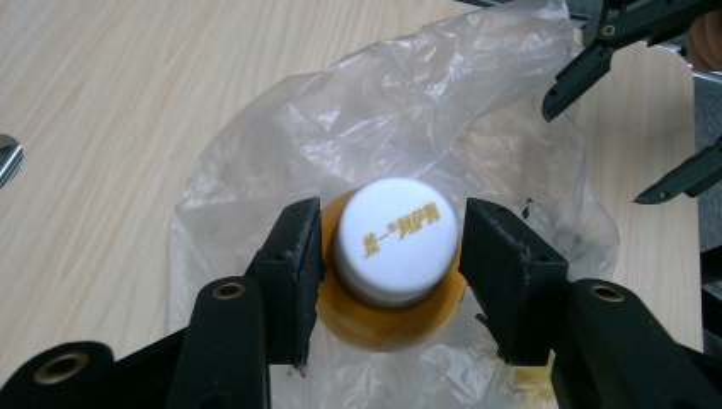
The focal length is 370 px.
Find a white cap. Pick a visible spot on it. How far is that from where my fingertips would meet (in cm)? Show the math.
Where the fingertips would meet: pixel (392, 229), depth ≈ 11.4 cm
White cap: pixel (397, 234), depth ≈ 8.2 cm
Ahead = object depth − fingertip depth = 8.2 − 11.4 = -3.2 cm
Right of the fingertips ≈ -0.2 cm
Down from the fingertips ≈ -0.1 cm
Total distance = √(ahead² + right² + down²) = √((-3.2)² + (-0.2)² + (-0.1)²) = 3.2 cm
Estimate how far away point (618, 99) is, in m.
0.302
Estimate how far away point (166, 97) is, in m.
0.289
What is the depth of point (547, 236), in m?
0.256
